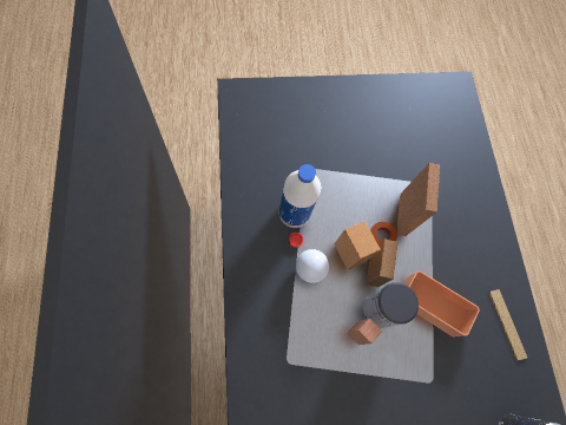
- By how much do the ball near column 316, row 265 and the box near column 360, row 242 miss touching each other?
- Roughly 4 cm
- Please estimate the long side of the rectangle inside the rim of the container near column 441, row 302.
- Roughly 13 cm
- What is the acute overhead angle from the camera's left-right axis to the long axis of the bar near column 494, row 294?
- Roughly 76°
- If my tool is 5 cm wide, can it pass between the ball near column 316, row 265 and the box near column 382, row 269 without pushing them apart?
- Yes
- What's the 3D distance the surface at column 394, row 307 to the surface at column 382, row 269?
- Roughly 7 cm
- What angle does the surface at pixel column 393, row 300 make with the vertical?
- Roughly 90°
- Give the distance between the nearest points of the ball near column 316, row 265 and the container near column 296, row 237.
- Roughly 2 cm
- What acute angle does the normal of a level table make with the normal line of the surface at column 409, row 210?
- Roughly 90°
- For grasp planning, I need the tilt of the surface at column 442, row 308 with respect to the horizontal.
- Roughly 0°
